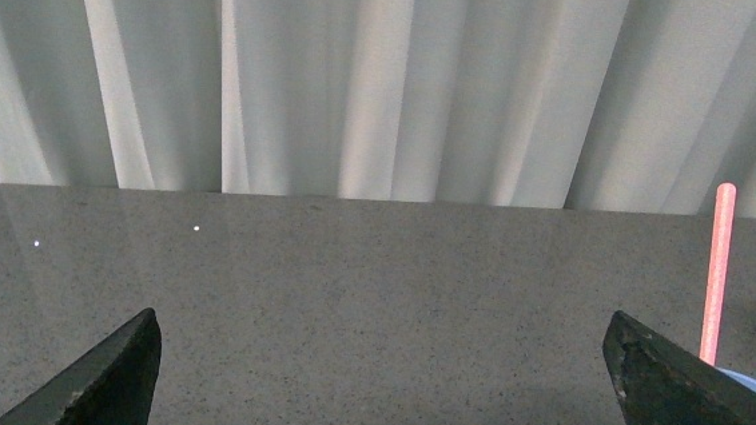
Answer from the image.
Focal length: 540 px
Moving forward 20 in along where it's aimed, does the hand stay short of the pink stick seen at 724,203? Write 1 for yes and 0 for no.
0
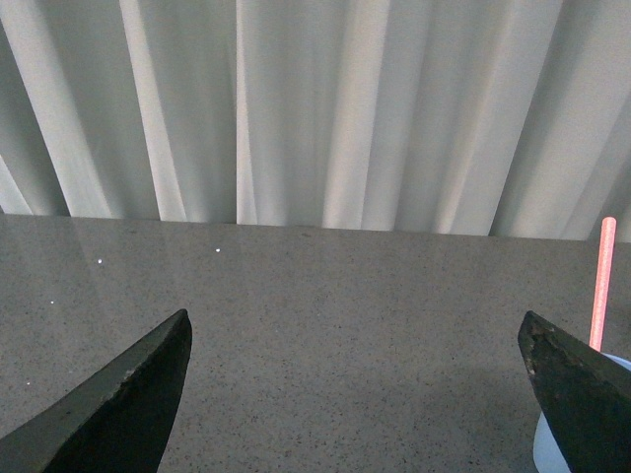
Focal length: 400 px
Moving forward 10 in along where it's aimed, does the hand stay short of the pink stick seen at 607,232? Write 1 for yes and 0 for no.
0
